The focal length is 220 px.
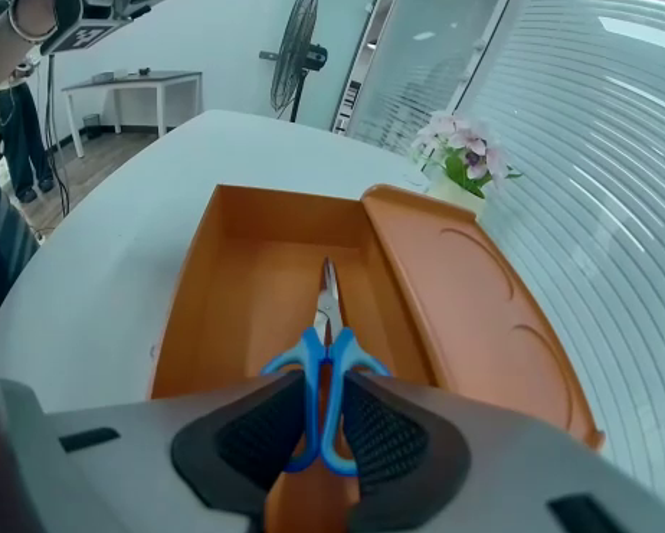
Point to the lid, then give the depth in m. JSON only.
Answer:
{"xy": [477, 314], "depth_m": 0.139}

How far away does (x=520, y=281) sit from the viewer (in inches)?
7.12

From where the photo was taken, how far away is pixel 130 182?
19.8cm

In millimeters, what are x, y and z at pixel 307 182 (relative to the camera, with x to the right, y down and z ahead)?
(-38, -130, 321)

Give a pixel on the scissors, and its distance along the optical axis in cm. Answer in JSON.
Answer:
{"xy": [313, 381], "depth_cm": 10.0}

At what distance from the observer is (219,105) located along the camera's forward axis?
6.056 ft

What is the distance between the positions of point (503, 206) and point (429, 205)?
13.29 inches

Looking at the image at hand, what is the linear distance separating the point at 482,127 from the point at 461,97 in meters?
0.271

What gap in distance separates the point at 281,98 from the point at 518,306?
169.3cm

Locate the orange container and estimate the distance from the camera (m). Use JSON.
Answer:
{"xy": [239, 294], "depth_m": 0.155}

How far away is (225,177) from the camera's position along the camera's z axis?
26.1 centimetres

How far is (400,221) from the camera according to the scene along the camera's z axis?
0.192 meters

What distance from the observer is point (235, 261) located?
173mm

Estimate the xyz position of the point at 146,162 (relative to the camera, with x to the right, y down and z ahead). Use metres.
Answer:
(-0.264, -0.150, 0.233)

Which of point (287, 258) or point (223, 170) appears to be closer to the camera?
point (287, 258)

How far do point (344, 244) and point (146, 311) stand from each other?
182mm

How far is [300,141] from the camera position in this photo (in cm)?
45.5

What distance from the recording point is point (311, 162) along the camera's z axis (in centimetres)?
38.6

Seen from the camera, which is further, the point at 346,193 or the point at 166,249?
the point at 346,193

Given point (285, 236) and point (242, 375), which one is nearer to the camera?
point (242, 375)
